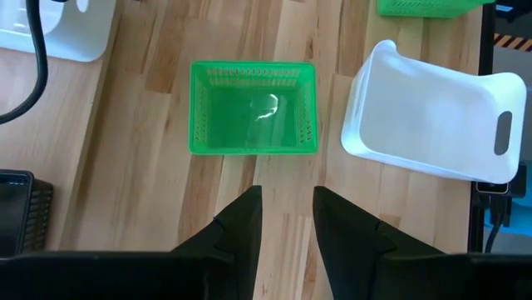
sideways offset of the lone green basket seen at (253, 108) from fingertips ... 32 millimeters left
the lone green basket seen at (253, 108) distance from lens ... 380 millimeters
